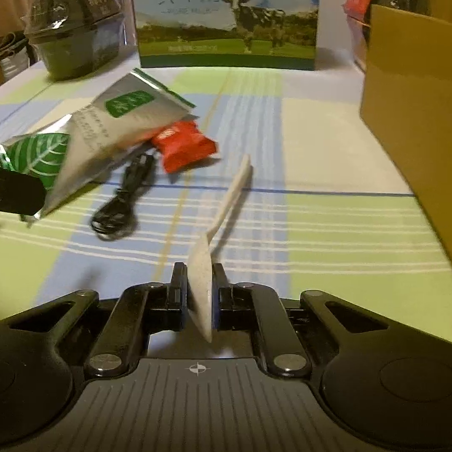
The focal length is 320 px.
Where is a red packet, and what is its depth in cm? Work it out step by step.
Pixel: (183, 149)
Endpoints: (161, 155), (204, 134)
Size in pixels = √((204 − 161)² + (155 − 134)²) = 48 px
Physical size ≈ 3.8 cm
Depth = focal length × physical size / size in pixels = 320 × 3.8 / 48 = 25.3 cm
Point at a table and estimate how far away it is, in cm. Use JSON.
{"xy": [324, 233], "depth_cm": 19.2}
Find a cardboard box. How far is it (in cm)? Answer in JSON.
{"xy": [451, 140], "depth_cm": 15.4}
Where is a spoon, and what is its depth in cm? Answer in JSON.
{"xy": [217, 225], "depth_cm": 20.0}
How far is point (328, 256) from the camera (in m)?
0.178
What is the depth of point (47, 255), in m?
0.192
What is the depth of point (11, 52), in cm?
115.5
